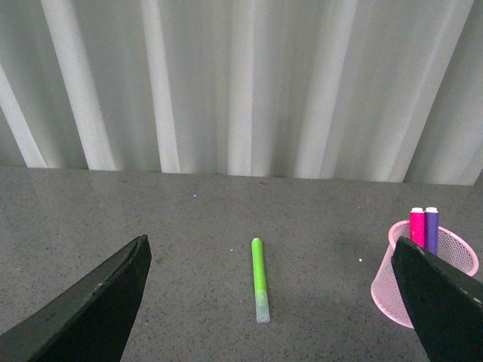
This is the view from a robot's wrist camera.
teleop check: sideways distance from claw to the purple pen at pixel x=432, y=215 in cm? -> 21.3 cm to the right
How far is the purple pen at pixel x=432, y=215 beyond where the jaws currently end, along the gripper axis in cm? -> 20.5 cm
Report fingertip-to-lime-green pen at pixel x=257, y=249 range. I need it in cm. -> 35.7 cm
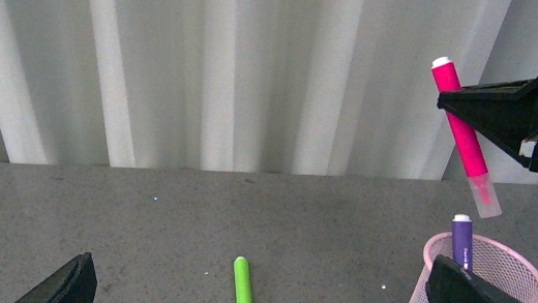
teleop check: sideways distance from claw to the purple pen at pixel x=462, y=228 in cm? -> 20.1 cm to the right
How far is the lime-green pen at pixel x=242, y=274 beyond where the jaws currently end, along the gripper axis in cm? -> 26.1 cm
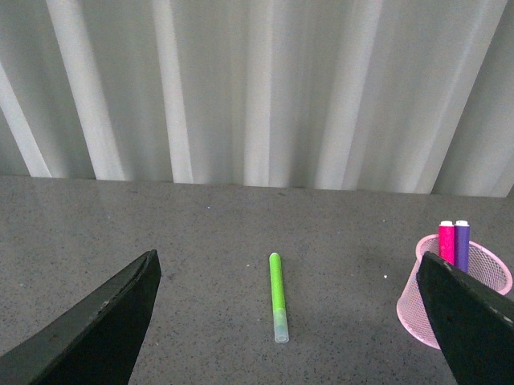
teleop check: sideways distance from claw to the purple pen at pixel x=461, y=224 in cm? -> 21.3 cm to the right
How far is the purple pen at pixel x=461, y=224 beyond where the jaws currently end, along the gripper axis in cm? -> 20.5 cm
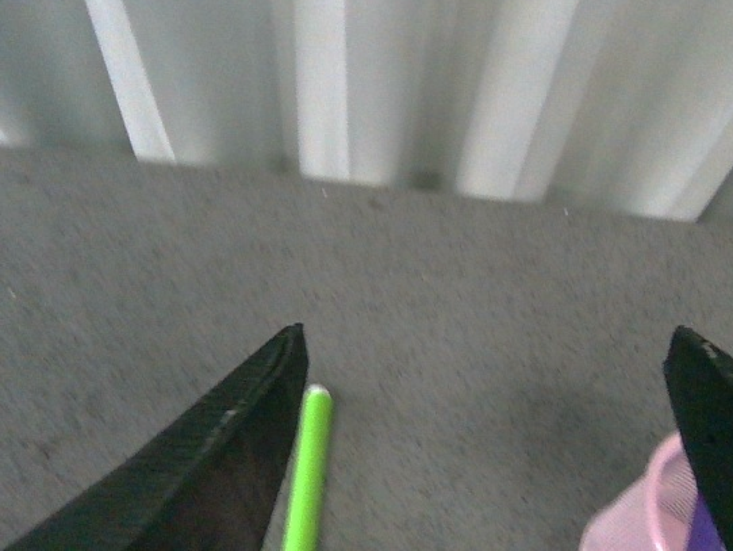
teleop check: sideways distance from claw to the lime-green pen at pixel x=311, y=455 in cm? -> 7.7 cm to the left
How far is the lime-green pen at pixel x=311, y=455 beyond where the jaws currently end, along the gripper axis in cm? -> 12.4 cm
